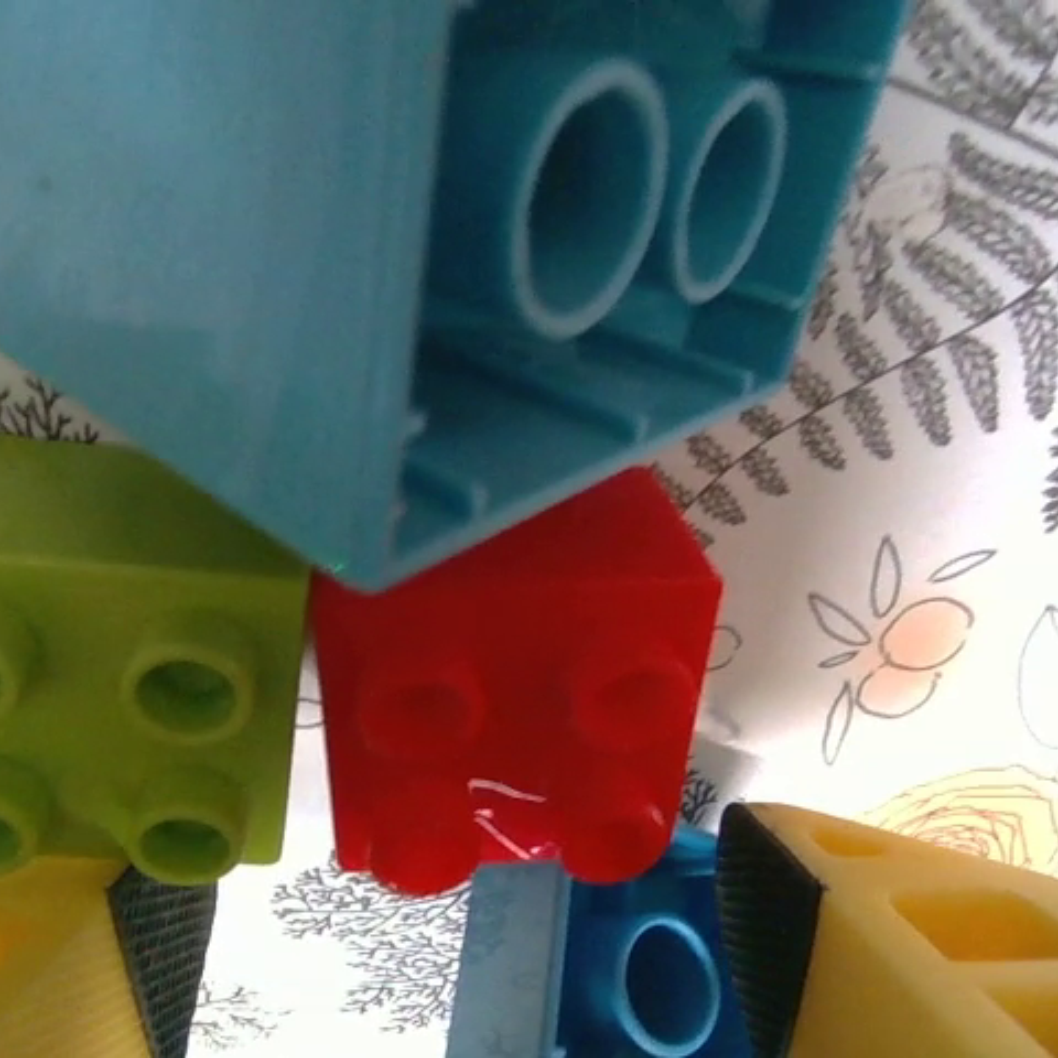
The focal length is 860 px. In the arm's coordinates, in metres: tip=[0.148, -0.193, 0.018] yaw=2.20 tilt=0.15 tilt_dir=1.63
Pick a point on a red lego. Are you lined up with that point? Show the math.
Red lego: at (512, 695)
Spot straight below the gripper: (455, 786)
Gap right in the image ≈ 0.002 m
Gap up in the image ≈ 0.032 m
Image right, in the arm's axes = (cos(yaw), sin(yaw)) = (cos(2.20), sin(2.20)) = (-0.589, 0.808)
Image up, in the arm's axes = (-sin(yaw), cos(yaw)) = (-0.808, -0.589)
Move = gap right * image right + gap up * image up = 0.002 * (-0.589, 0.808) + 0.032 * (-0.808, -0.589) = (-0.027, -0.017) m
Goal = tip + move = (0.148, -0.193) + (-0.027, -0.017) = (0.121, -0.210) m
Length of the move = sqrt((-0.027)^2 + (-0.017)^2) = 0.032 m
Lined up (within 0.02 m)? 0.032 >= 0.02, so no
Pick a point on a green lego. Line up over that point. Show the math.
Green lego: at (16, 649)
Spot straight below the gripper: (455, 786)
Gap right in the image ≈ -0.033 m
Gap up in the image ≈ 0.040 m
Image right, in the arm's axes = (cos(yaw), sin(yaw)) = (cos(2.20), sin(2.20)) = (-0.589, 0.808)
Image up, in the arm's axes = (-sin(yaw), cos(yaw)) = (-0.808, -0.589)
Move = gap right * image right + gap up * image up = -0.033 * (-0.589, 0.808) + 0.040 * (-0.808, -0.589) = (-0.013, -0.050) m
Goal = tip + move = (0.148, -0.193) + (-0.013, -0.050) = (0.135, -0.243) m
Length of the move = sqrt((-0.013)^2 + (-0.050)^2) = 0.052 m
Lined up before the move (within 0.02 m)? 0.052 >= 0.02, so no
